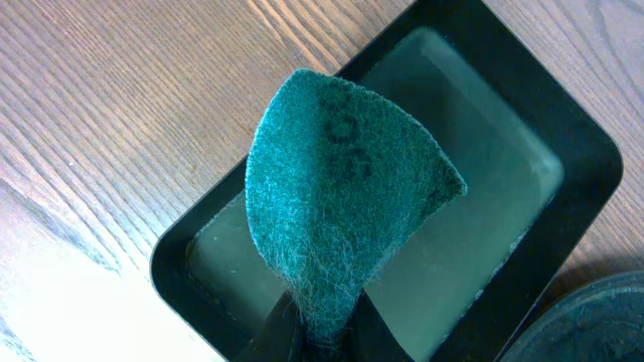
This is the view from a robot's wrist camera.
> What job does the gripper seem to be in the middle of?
Moving a teal cloth over a tray.
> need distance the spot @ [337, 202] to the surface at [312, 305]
~2.2 centimeters.
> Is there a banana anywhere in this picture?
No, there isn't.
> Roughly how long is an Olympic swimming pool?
An Olympic swimming pool is 50 metres long.
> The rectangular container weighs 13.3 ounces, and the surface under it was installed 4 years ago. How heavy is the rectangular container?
The rectangular container weighs 13.3 ounces.
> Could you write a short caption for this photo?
A gripper holds a teal cloth above a dark tray on a wood-grain surface.
